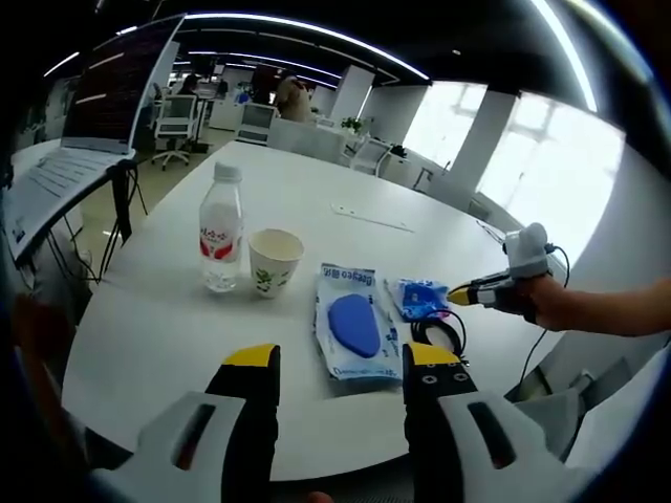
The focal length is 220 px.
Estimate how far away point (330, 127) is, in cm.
377.1
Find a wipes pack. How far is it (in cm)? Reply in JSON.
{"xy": [354, 332], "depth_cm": 29.6}
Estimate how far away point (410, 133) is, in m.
4.10
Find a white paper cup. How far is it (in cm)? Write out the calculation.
Position in the image: (276, 250)
Edge pixels: (275, 229), (279, 292)
Size in pixels = √((279 - 275)² + (292 - 229)²) = 63 px
True size ≈ 8.8 cm
Distance = focal length · true size / size in pixels = 220 · 8.8 / 63 = 30.7 cm
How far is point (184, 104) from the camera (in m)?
1.70
